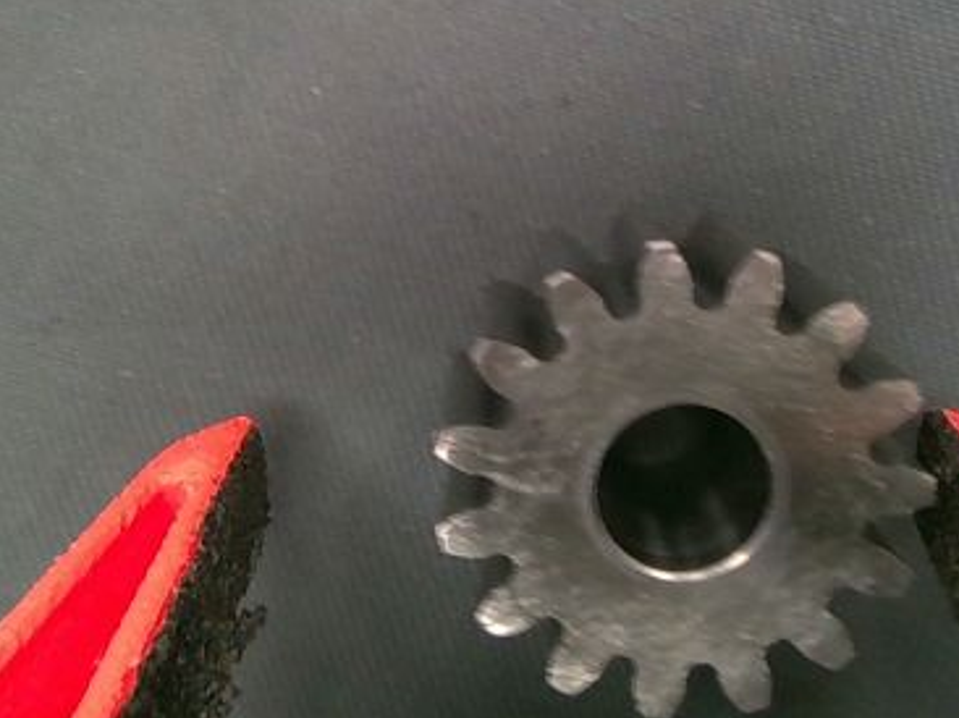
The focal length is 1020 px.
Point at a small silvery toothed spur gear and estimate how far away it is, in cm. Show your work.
Position in the image: (682, 467)
Edge pixels: (492, 484), (921, 471)
Span in pixels = sqrt((921 - 492)^2 + (484 - 471)^2) = 429 px
Physical span ≈ 3.6 cm
Distance = focal length * physical span / span in pixels = 1020 * 3.6 / 429 = 8.6 cm
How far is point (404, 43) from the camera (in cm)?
10.3
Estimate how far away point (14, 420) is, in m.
0.11
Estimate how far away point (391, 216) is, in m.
0.11
